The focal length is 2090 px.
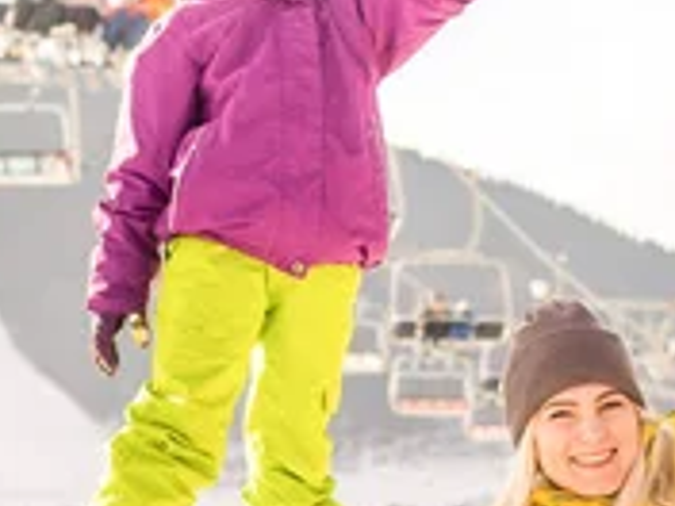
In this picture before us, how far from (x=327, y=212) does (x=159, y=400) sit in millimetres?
404

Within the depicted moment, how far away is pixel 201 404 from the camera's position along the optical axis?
3247mm

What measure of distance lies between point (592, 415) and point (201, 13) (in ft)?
3.38

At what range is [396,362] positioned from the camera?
1225cm

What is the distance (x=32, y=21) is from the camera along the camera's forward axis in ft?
31.5

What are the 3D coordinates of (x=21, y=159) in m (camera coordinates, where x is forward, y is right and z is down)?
(9.37, -1.36, -0.40)

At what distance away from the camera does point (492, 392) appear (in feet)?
39.7

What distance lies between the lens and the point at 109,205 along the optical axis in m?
3.43

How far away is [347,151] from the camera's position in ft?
11.2

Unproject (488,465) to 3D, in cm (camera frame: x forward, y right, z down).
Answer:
(5138, 371, 525)

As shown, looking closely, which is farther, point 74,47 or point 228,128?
point 74,47

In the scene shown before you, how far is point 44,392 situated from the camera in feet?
196

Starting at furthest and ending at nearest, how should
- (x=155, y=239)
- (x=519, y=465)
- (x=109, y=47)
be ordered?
(x=109, y=47), (x=155, y=239), (x=519, y=465)

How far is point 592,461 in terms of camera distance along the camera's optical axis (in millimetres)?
2852

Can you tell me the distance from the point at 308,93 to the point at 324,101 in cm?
3

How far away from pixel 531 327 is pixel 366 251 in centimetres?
55

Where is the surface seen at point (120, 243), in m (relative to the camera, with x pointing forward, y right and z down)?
(3.39, -0.34, -0.01)

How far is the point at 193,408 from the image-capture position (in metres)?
3.24

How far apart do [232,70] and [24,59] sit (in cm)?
646

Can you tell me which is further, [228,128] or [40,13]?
[40,13]

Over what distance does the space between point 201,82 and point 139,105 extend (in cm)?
11

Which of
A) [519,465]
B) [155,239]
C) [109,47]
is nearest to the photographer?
[519,465]
